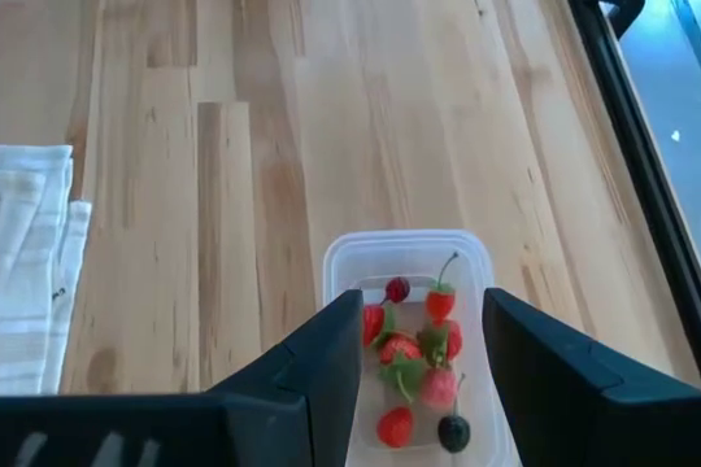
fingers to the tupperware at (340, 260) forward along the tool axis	22 centimeters
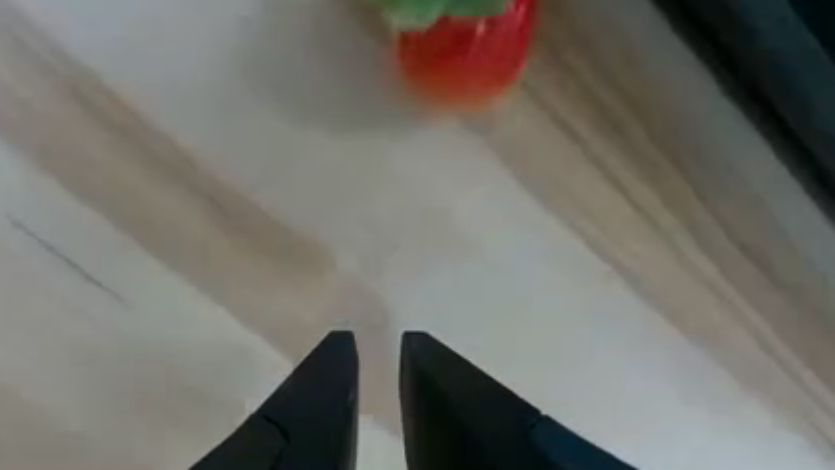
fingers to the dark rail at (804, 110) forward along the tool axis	2 centimeters
